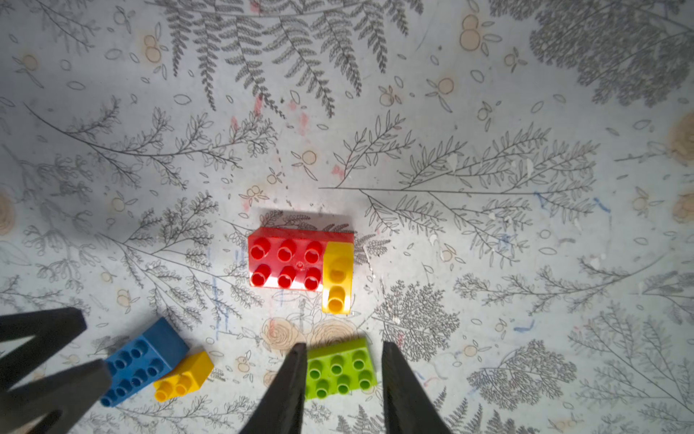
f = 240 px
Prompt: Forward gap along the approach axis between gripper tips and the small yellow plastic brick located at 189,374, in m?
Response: approximately 0.043 metres

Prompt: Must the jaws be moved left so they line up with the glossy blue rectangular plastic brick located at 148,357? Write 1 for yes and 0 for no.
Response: 1

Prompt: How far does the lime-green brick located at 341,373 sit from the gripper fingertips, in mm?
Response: approximately 89 millimetres

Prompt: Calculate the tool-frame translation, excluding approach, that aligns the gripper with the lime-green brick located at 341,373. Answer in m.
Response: 0.003 metres to the left, 0.078 metres down

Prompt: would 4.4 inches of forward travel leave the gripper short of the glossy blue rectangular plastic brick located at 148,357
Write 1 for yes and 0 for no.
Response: 0

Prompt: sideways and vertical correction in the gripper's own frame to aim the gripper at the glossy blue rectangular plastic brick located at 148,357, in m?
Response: 0.137 metres to the left, 0.070 metres down

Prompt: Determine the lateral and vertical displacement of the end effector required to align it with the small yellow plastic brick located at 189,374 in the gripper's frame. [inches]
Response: 4.3 inches to the left, 3.2 inches down

